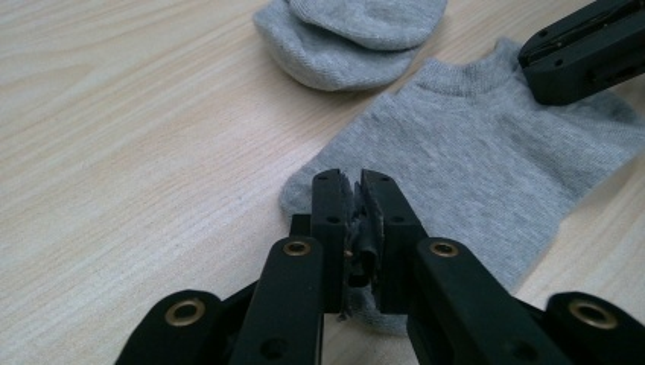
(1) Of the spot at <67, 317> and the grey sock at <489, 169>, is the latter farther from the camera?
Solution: Yes.
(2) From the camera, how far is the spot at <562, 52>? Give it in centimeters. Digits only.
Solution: 13.1
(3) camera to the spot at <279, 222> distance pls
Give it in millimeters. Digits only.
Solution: 116
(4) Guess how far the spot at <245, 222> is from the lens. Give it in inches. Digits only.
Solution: 4.6
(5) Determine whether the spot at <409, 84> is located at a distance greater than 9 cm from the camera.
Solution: Yes.
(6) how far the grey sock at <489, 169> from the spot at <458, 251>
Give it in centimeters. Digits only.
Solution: 7.4
